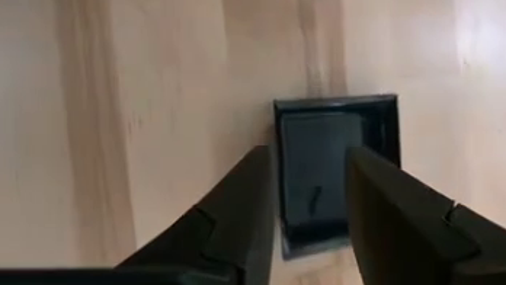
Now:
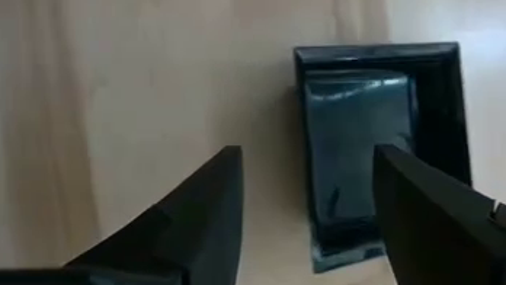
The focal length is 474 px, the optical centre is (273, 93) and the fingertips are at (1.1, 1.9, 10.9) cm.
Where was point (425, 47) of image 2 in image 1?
[372, 97]
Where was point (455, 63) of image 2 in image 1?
[394, 107]
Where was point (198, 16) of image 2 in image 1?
[205, 73]
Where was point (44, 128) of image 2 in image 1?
[98, 155]
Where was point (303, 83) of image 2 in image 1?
[279, 123]
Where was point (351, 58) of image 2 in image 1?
[315, 106]
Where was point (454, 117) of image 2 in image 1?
[391, 148]
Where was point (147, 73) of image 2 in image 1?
[169, 115]
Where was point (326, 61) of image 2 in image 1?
[297, 108]
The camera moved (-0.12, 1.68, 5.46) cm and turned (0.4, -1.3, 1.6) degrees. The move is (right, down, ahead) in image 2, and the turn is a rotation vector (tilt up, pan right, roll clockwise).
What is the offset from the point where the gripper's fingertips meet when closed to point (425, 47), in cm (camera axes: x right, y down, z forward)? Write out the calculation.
Match in image 1: (372, 97)
Lens distortion: small
With the camera's turn undone = (372, 97) rotated by (-0.4, 1.3, -1.6) degrees = (383, 97)
Shift in y = 97 − 47 = 50 px
Pixels from centre = 97 − 93 = 4 px
Depth = (focal length × move down − pixels from centre × move ahead) ÷ shift = (474 × 1.68 − 4 × 5.46) ÷ 50 = (796.32 − 21.84) ÷ 50 = 774.48 ÷ 50 = 15.5 cm
Right of the camera = (x − centre x) × depth ÷ focal length = (425 − 273) × 15.5 ÷ 474 = 5.0 cm
Down from the camera = (y − centre y) × depth ÷ focal length = (47 − 93) × 15.5 ÷ 474 = -1.5 cm
From the fingertips = (right, down, depth) − fingertips = (5.0, -1.5, 15.5) − (1.1, 1.9, 10.9) = (3.9, -3.4, 4.6) cm
Between the fingers? no
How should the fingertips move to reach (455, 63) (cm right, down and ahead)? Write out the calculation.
Match in image 1: (394, 107)
Lens distortion: small
With the camera's turn undone = (394, 107) rotated by (-0.4, 1.3, -1.6) degrees = (406, 107)
Shift in x = 406 − 455 = -49 px
Pixels from centre = 406 − 273 = 133 px
Depth = (focal length × move right − pixels from centre × move ahead) ÷ shift = (474 × (-0.12) − 133 × 5.46) ÷ (-49) = (-56.88 − 726.18) ÷ (-49) = -783.06 ÷ (-49) = 16.0 cm
Right of the camera = (x − centre x) × depth ÷ focal length = (455 − 273) × 16.0 ÷ 474 = 6.1 cm
Down from the camera = (y − centre y) × depth ÷ focal length = (63 − 93) × 16.0 ÷ 474 = -1.0 cm
From the fingertips = (right, down, depth) − fingertips = (6.1, -1.0, 16.0) − (1.1, 1.9, 10.9) = (5.0, -2.9, 5.1) cm
Between the fingers? no
